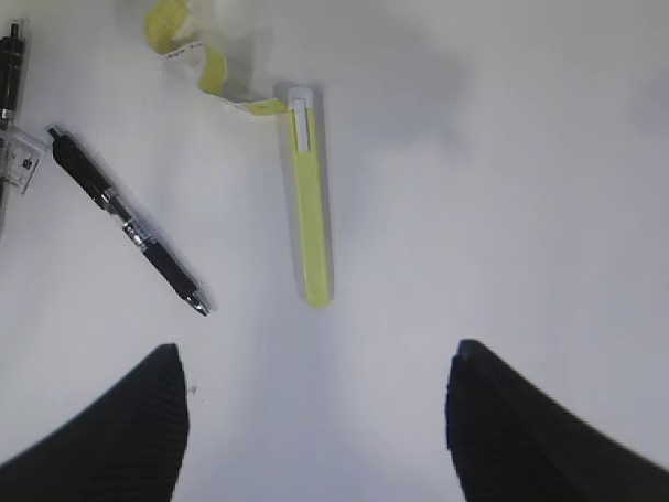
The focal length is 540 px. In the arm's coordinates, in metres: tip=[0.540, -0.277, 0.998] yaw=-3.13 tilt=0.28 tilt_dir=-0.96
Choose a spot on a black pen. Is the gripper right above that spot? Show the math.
Black pen: pixel (67, 155)
Where the gripper would land: (360, 218)
Gap right in the picture: about -0.178 m
Gap up in the picture: about 0.036 m
Picture right, in the arm's axes = (cos(yaw), sin(yaw)) = (cos(-3.13), sin(-3.13)) = (-1.000, -0.012)
Picture up, in the arm's axes = (-sin(yaw), cos(yaw)) = (0.012, -1.000)
Move = gap right * picture right + gap up * picture up = -0.178 * (-1.000, -0.012) + 0.036 * (0.012, -1.000) = (0.178, -0.034) m
New position = tip + move = (0.540, -0.277) + (0.178, -0.034) = (0.718, -0.311) m
Length of the move = sqrt(0.178^2 + (-0.034)^2) = 0.181 m
Lined up (within 0.02 m)? 0.181 >= 0.02, so no
